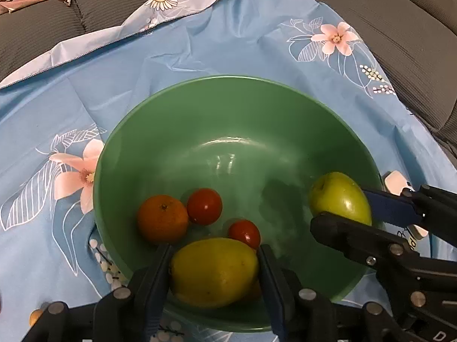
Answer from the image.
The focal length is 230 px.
Input: Were both items moved onto the same ray from the camera without changing their distances, which would be the occluder, the yellow fruit located at x=213, y=272 or the red tomato located at x=205, y=205?
Output: The yellow fruit.
Input: If objects in the photo were listed from top to bottom, which of the yellow fruit located at x=213, y=272 or the red tomato located at x=205, y=205 would come earlier?
Output: The red tomato.
